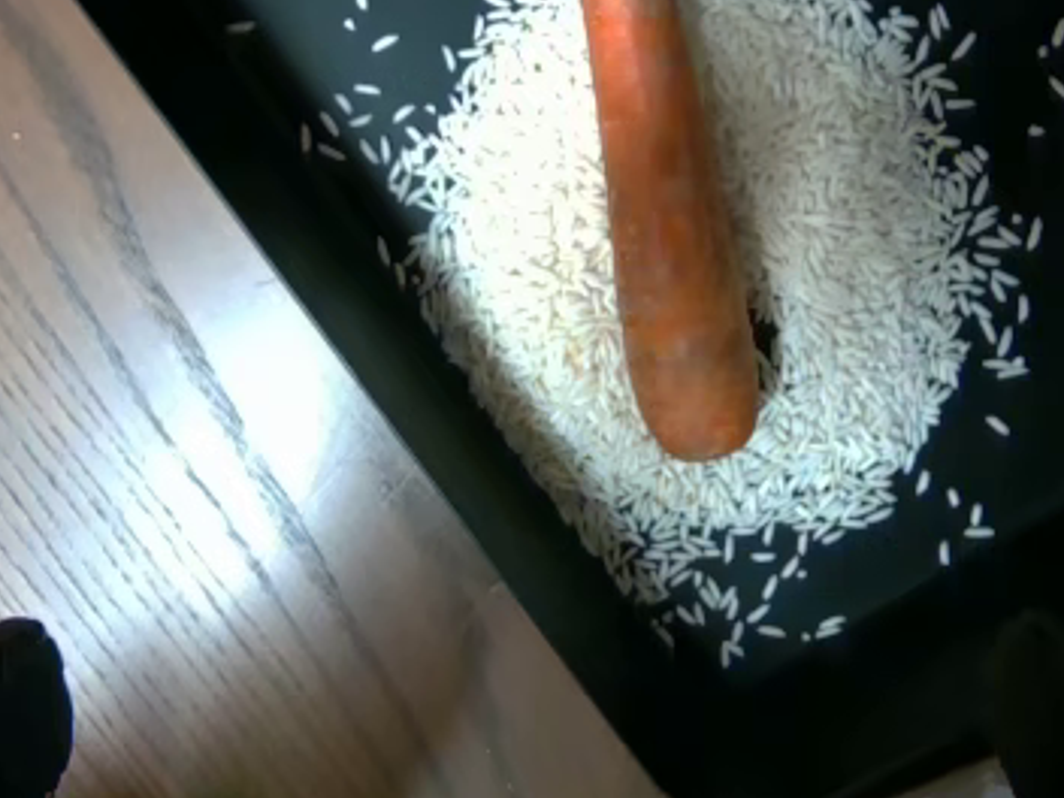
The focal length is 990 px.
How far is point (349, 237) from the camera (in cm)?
23.7
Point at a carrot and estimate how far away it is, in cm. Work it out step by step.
Position in the image: (681, 291)
Edge pixels: (607, 157), (709, 142)
Size in pixels = √((709 - 607)² + (157 - 142)²) = 103 px
Physical size ≈ 2.2 cm
Depth = focal length × physical size / size in pixels = 990 × 2.2 / 103 = 21.1 cm
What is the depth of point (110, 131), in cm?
24.1
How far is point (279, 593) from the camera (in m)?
0.26
